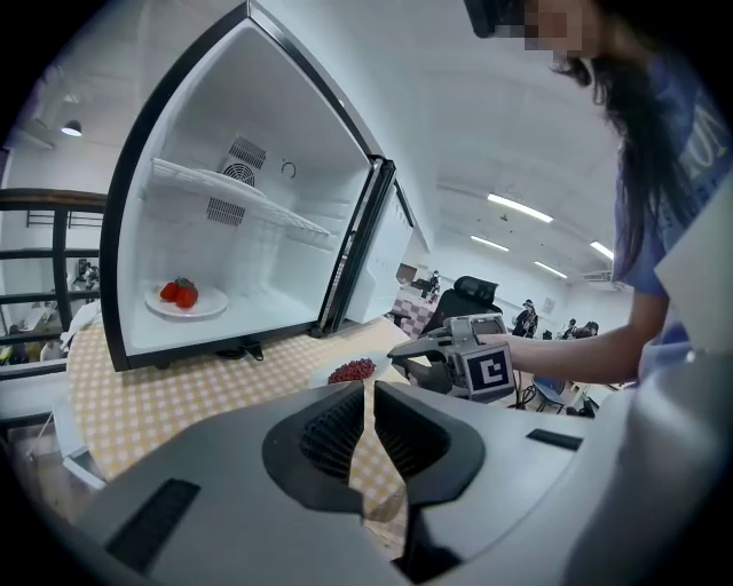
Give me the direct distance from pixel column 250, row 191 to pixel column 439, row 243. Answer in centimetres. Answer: Close to 590.9 cm.
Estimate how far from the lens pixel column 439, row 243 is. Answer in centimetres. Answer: The camera is 533.0 cm from pixel column 439, row 243.
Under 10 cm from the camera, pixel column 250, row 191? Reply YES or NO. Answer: NO
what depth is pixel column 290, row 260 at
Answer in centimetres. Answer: I'd say 45.6 cm.
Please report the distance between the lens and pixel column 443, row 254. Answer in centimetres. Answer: Roughly 529.1 cm.
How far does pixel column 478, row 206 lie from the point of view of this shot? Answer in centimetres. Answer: Close to 366.9 cm.
